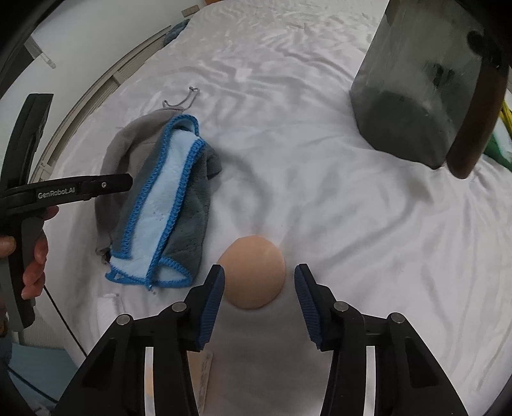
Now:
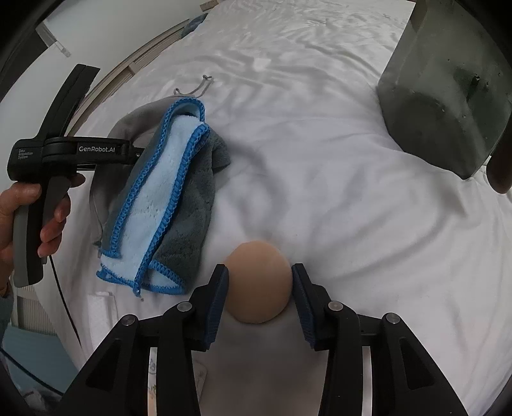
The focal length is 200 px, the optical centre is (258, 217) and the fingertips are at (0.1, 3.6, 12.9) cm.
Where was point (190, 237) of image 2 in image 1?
[194, 236]
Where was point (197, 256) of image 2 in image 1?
[200, 252]
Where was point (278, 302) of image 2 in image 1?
[274, 288]
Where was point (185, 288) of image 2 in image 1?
[191, 280]
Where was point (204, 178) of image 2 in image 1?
[202, 185]
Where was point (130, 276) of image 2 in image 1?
[140, 274]
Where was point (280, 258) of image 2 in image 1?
[274, 249]
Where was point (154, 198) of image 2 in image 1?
[160, 204]
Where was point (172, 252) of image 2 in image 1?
[179, 249]
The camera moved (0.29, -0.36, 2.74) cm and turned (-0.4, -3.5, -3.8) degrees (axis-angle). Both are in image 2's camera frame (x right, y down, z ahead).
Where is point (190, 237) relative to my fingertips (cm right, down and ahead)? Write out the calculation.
In image 1: (194, 236)
Lens distortion: small
With the camera's turn undone = (194, 236) rotated by (0.4, 3.5, 3.8) degrees = (206, 230)
Disparity in x = 206 - 190 = 16 px
Pixels from centre = 206 - 258 = -52 px
Depth = (focal length · move right - pixels from centre · move ahead) / disparity = (200 · 0.29 - (-52) · 2.74) / 16 = (58 - (-142.48)) / 16 = 200.48 / 16 = 12.5 cm
Right of the camera ≈ -4.4 cm
Down from the camera ≈ 1.3 cm
Offset = (right, down, depth) - fingertips = (-4.4, 1.3, 12.5) - (0.1, 3.6, 12.9) = (-4.5, -2.3, -0.4) cm
If I closed now, would that point be between the fingertips? no
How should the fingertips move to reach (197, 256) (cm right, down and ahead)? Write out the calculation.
In image 1: (200, 252)
Lens distortion: small
With the camera's turn undone = (200, 252) rotated by (0.4, 3.5, 3.8) degrees = (211, 247)
Disparity in x = 211 - 197 = 14 px
Pixels from centre = 211 - 258 = -47 px
Depth = (focal length · move right - pixels from centre · move ahead) / disparity = (200 · 0.29 - (-47) · 2.74) / 14 = (58 - (-128.78)) / 14 = 186.78 / 14 = 13.3 cm
Right of the camera ≈ -4.3 cm
Down from the camera ≈ 2.7 cm
Offset = (right, down, depth) - fingertips = (-4.3, 2.7, 13.3) - (0.1, 3.6, 12.9) = (-4.4, -0.9, 0.4) cm
If I closed now, would that point be between the fingertips? maybe
